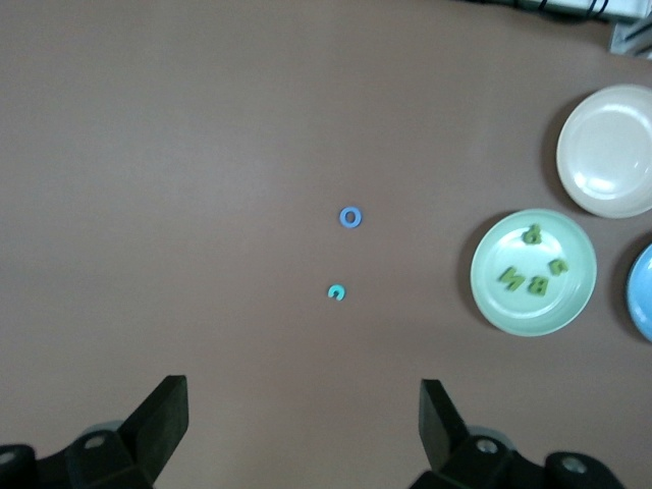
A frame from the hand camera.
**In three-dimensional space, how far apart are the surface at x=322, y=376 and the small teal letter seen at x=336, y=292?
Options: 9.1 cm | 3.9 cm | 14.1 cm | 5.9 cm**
14.1 cm

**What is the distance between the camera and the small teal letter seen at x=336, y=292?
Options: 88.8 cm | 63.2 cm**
63.2 cm

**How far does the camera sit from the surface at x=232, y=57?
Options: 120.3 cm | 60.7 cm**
60.7 cm

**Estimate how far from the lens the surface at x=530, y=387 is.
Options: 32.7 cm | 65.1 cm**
65.1 cm

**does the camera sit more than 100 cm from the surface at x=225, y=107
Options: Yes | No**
No

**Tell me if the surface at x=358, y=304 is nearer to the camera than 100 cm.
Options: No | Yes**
Yes

